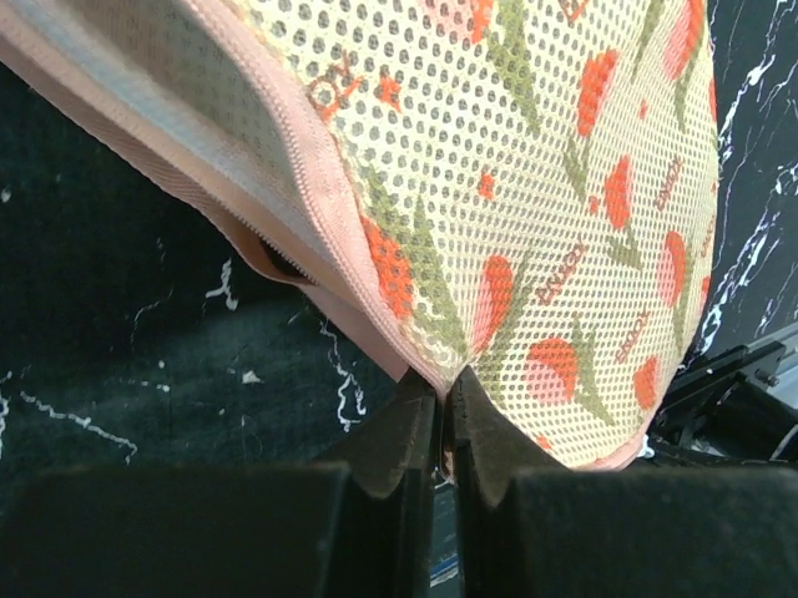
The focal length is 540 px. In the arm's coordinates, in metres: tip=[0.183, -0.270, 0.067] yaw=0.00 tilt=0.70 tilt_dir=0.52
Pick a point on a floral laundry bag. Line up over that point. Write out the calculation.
Floral laundry bag: pixel (444, 148)
Spot straight below the gripper: (355, 291)
Error right in the picture ≈ 0.005 m
Error up in the picture ≈ 0.059 m
Picture right, in the arm's axes = (cos(yaw), sin(yaw)) = (cos(0.00), sin(0.00)) = (1.000, 0.000)
Picture up, in the arm's axes = (-sin(yaw), cos(yaw)) = (0.000, 1.000)
Move = error right × picture right + error up × picture up = 0.005 × (1.000, 0.000) + 0.059 × (0.000, 1.000) = (0.005, 0.059) m
New position = tip + move = (0.183, -0.270) + (0.005, 0.059) = (0.188, -0.211) m
Distance to move = √(0.005² + 0.059²) = 0.059 m
Already lined up (within 0.02 m)? 0.059 ≥ 0.02, so no
